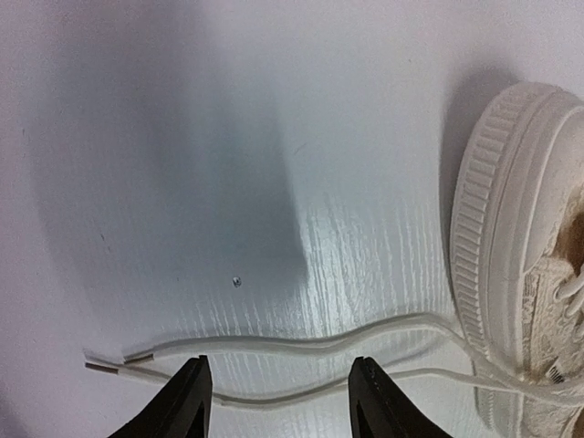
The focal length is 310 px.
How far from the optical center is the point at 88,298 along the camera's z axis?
123 mm

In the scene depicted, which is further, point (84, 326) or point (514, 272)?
point (84, 326)

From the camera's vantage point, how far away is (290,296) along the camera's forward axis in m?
0.133

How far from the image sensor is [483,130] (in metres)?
0.118

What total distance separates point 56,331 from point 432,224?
0.198m

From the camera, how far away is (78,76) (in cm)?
10.5

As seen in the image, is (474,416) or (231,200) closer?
(231,200)

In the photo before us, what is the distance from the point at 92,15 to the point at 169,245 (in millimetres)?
110

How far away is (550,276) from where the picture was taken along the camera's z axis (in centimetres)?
9.5

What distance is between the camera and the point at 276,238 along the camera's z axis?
0.128 m

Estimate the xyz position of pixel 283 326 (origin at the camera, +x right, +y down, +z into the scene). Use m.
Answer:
(0.000, 0.052, 0.136)

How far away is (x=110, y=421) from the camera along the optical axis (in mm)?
138

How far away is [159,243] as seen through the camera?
0.123m

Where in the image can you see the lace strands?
(273, 345)

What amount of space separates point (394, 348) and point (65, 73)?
8.18 inches

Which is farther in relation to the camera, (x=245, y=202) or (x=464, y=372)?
(x=464, y=372)

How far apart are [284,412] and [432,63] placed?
7.60 inches

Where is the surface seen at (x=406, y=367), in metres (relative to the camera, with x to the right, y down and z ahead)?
(0.068, 0.086, 0.150)
